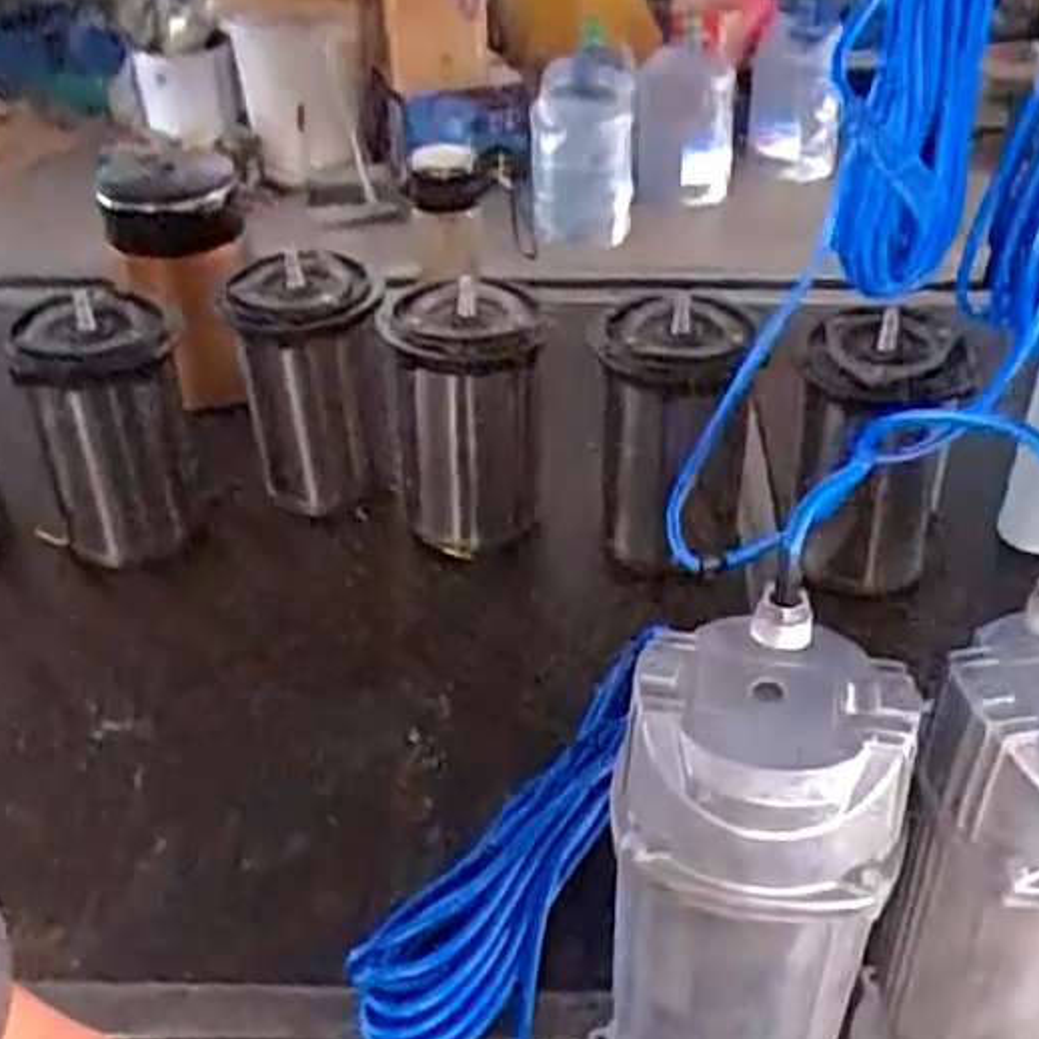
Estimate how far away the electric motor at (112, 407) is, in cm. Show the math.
Edges: (80, 283), (129, 567)
Real size ≈ 24.7 cm
Size in pixels = sqrt((129 - 80)^2 + (567 - 283)^2) = 288 px
Focal length ≈ 1260 px
Depth = focal length * real size / size in pixels = 1260 * 24.7 / 288 = 108.1 cm
